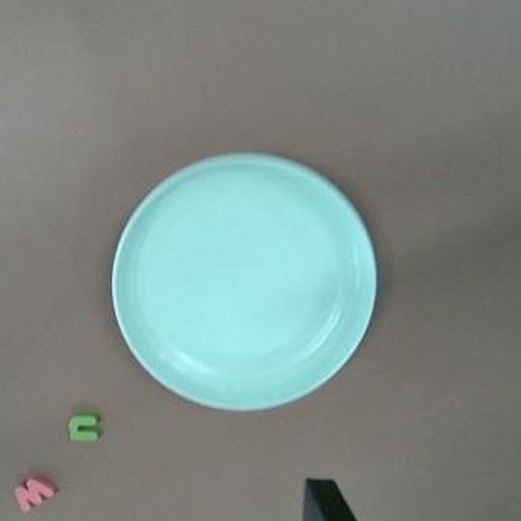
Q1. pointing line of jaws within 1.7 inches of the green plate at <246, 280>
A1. no

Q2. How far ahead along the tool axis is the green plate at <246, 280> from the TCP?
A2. 31.4 centimeters along the approach axis.

